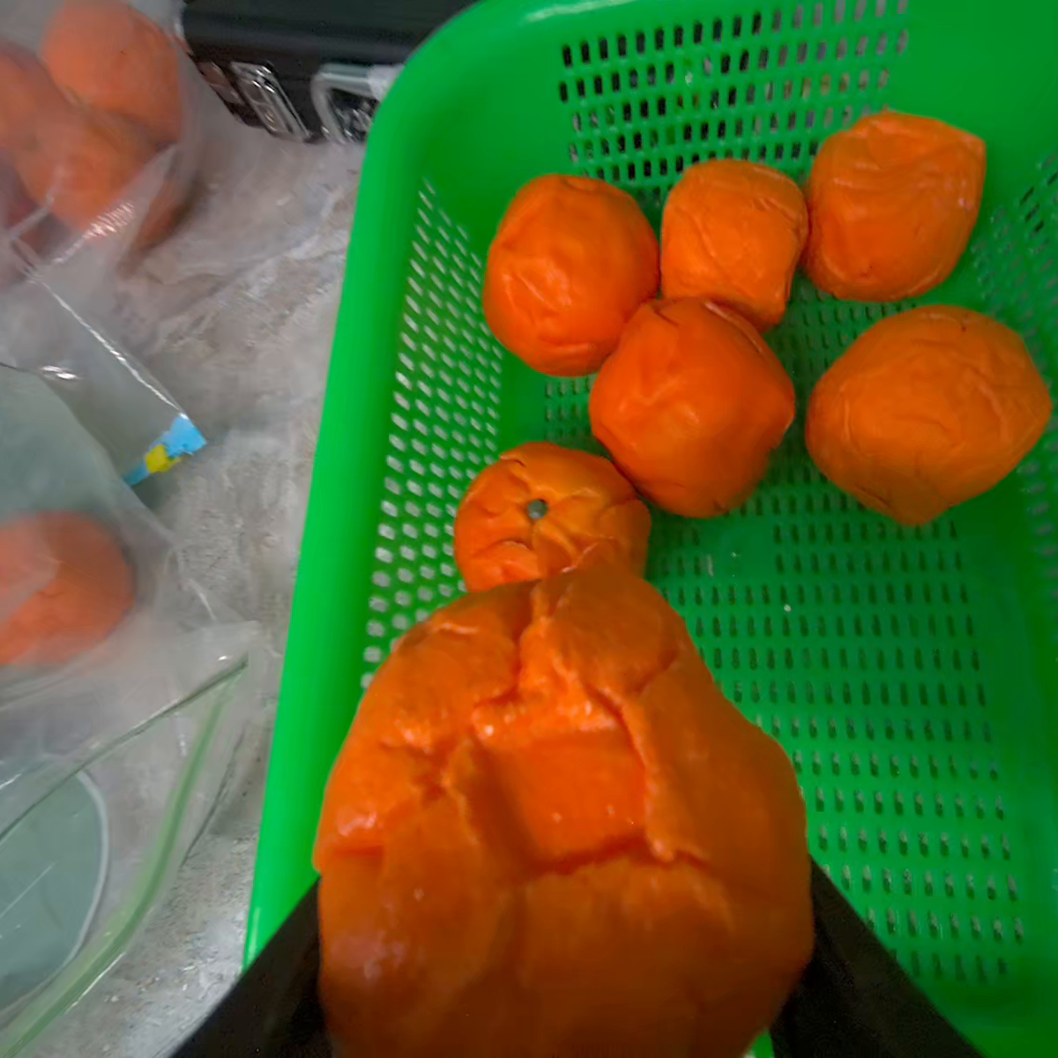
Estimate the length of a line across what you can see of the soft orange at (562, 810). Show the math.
Real size ~ 5.8 cm
Edges: (323, 810), (803, 810)
Apparent size = 803 - 323 = 480 px
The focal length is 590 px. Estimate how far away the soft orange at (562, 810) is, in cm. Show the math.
Depth = focal length * real size / apparent size = 590 * 5.8 / 480 = 7.1 cm
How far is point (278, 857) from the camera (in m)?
0.16
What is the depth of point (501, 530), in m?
0.20
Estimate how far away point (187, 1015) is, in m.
0.23
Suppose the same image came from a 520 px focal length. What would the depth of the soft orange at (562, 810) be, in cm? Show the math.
Depth = focal length * real size / apparent size = 520 * 5.8 / 480 = 6.3 cm
